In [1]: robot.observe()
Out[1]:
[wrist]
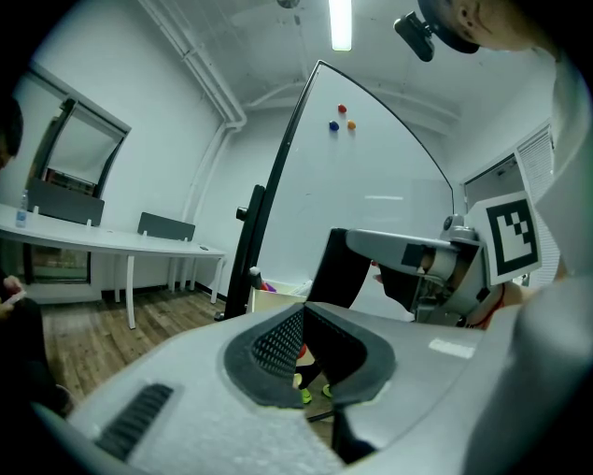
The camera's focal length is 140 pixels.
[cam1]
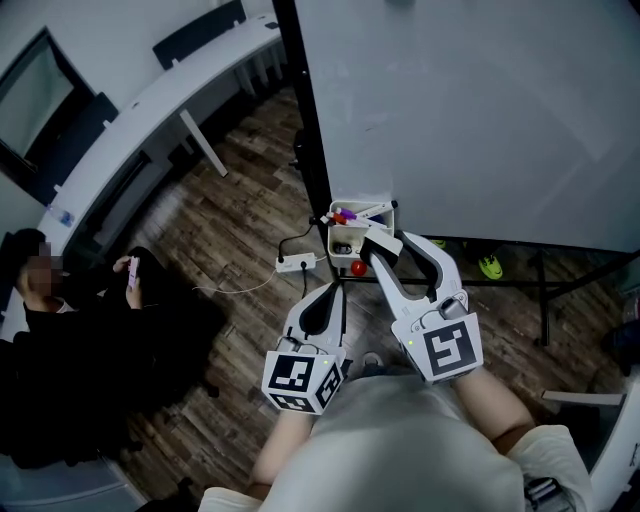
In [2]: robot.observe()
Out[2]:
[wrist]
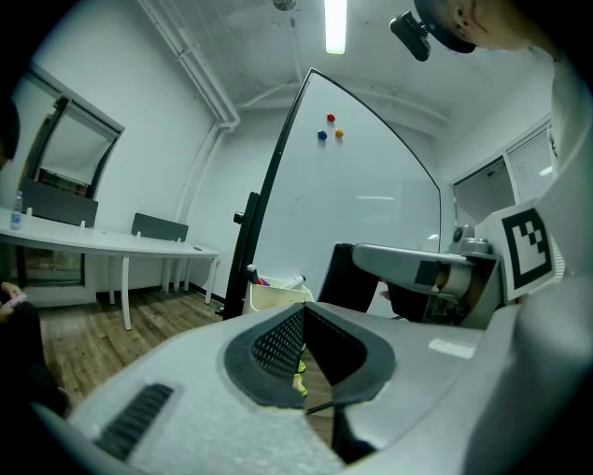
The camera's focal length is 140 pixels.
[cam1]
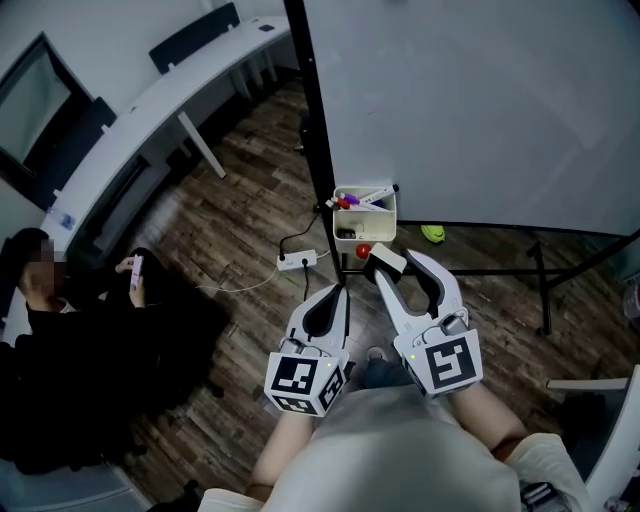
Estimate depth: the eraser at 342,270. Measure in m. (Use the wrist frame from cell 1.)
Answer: approx. 0.154 m
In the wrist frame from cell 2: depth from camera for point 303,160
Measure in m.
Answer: approx. 0.326 m
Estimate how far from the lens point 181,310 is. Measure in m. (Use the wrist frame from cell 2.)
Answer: approx. 1.352 m
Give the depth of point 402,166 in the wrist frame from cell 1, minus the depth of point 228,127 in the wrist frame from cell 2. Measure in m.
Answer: -1.491 m
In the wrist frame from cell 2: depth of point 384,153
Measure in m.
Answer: approx. 0.460 m
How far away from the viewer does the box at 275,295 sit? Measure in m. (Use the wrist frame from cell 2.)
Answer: approx. 0.251 m
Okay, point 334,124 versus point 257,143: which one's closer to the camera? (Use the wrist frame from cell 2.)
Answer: point 334,124
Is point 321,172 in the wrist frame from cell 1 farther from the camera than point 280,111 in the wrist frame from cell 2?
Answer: no
